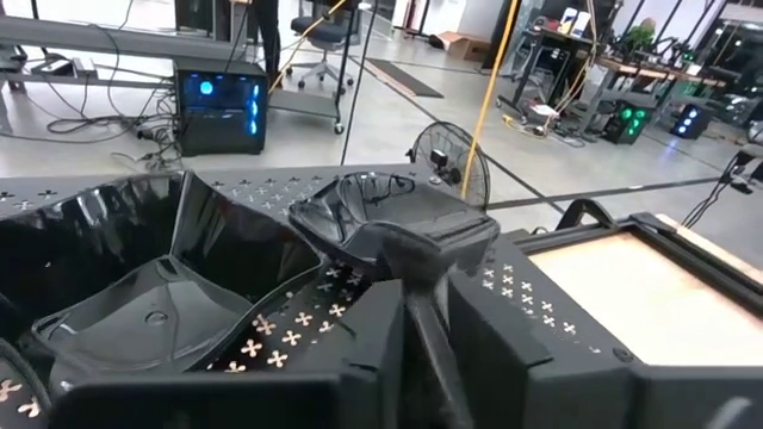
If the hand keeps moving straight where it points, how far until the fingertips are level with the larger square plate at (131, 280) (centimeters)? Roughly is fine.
about 4 cm
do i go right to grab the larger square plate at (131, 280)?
no
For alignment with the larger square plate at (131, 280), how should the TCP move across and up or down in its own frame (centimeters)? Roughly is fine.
left by 11 cm, then down by 2 cm
